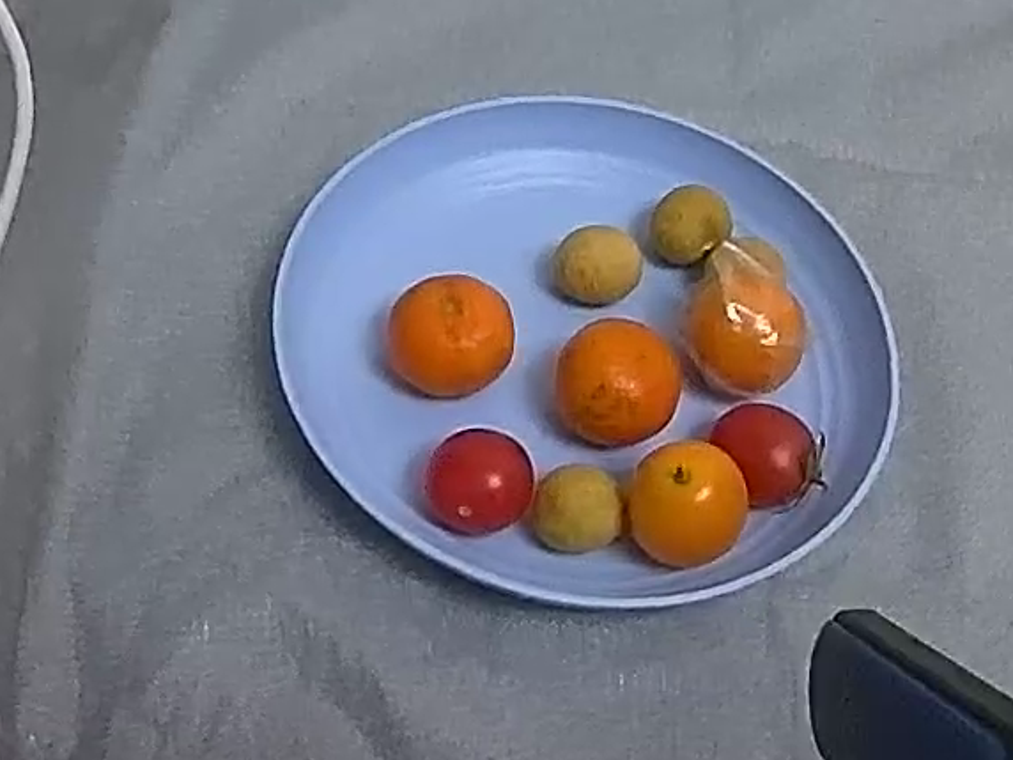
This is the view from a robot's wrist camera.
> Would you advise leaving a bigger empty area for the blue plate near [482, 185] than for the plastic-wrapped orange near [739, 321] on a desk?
Yes
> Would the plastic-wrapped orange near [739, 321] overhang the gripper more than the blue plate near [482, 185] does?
No
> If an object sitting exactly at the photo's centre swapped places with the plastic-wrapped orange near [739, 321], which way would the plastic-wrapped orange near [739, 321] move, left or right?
Left
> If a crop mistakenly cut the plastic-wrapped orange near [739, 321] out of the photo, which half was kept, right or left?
Left
